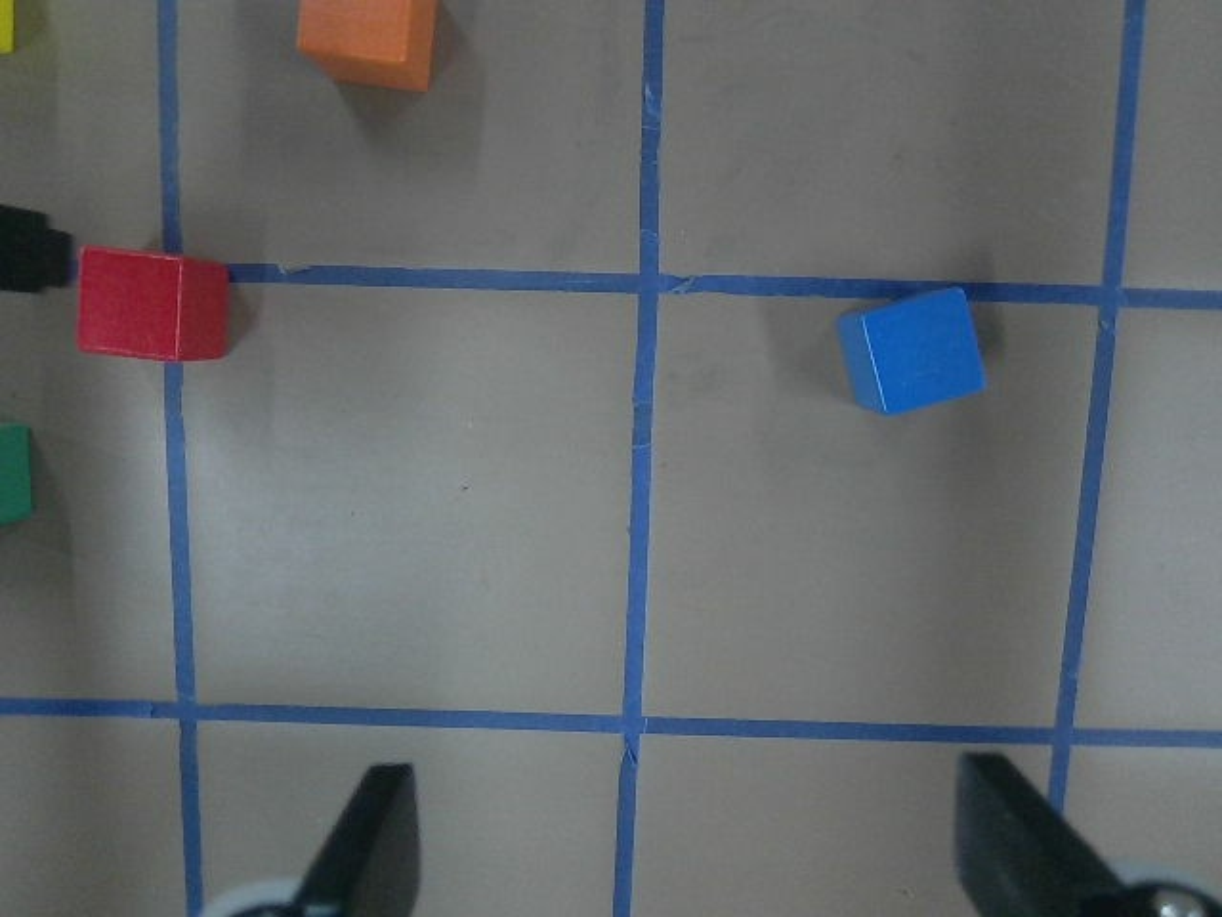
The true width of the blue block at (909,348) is 6.1 cm.
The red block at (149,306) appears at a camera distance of 40.8 cm.
